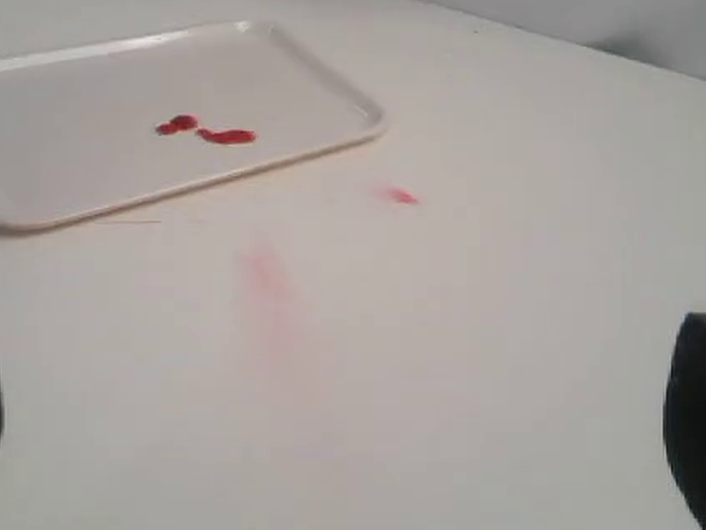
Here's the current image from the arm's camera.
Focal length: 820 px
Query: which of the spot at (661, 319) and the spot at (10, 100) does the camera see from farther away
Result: spot at (10, 100)
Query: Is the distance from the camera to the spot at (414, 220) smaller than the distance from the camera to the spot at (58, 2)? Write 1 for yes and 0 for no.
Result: 1
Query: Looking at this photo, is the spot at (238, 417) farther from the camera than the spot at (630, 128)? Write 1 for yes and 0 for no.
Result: 0
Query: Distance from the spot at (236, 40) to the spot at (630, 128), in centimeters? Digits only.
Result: 30.6
